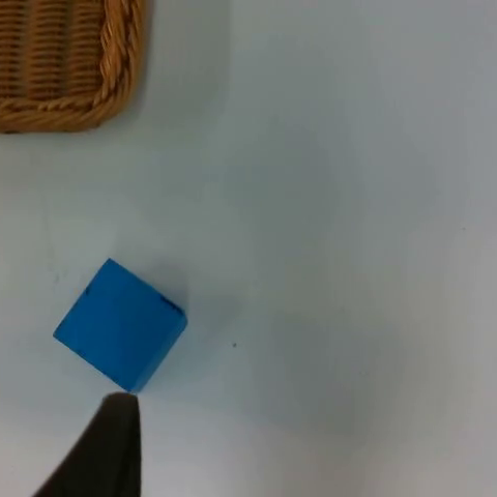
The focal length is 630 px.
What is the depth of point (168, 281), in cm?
37.4
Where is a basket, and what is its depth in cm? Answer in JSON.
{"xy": [4, 66], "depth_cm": 39.6}
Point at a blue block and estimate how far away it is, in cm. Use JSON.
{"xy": [121, 325], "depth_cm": 32.6}
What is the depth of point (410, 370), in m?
0.35
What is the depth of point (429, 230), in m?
0.37
